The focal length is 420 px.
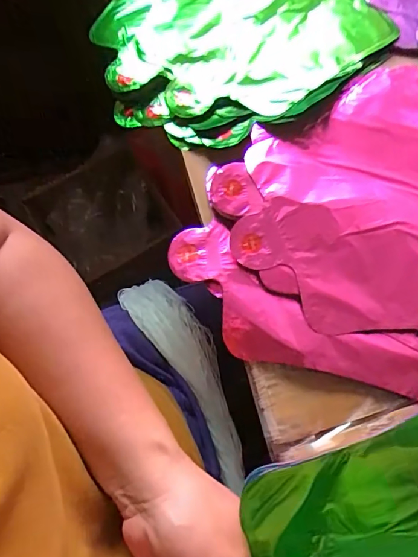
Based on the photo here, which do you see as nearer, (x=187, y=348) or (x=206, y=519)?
(x=206, y=519)

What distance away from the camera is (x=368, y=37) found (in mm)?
382

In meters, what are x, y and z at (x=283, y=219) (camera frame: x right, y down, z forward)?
(0.057, -0.045, 0.314)

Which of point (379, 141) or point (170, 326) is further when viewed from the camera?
point (170, 326)

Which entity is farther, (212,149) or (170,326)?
(170,326)

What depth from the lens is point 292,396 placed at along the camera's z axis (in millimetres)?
288

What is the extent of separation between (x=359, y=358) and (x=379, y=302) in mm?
43

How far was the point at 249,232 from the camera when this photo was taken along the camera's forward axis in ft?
1.04

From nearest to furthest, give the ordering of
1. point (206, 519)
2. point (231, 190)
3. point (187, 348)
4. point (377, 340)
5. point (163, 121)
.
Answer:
point (206, 519) → point (377, 340) → point (231, 190) → point (163, 121) → point (187, 348)

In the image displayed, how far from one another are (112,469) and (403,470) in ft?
0.58

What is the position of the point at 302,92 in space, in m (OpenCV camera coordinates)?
(0.082, -0.165, 0.361)

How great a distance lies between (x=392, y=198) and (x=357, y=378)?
14.1 cm

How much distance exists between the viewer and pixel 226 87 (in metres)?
0.36

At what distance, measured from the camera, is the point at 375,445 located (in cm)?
25.2

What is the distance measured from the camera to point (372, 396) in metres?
0.28

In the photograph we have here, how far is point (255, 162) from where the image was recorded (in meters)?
0.33

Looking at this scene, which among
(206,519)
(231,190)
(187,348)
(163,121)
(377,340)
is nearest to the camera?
(206,519)

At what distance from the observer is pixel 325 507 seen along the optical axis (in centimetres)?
25.5

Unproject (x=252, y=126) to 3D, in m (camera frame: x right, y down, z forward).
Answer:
(0.037, -0.128, 0.348)

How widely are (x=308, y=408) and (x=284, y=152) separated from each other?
200mm

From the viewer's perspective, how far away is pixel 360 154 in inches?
13.19

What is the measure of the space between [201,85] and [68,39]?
0.14m

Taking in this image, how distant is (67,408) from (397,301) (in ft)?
0.75
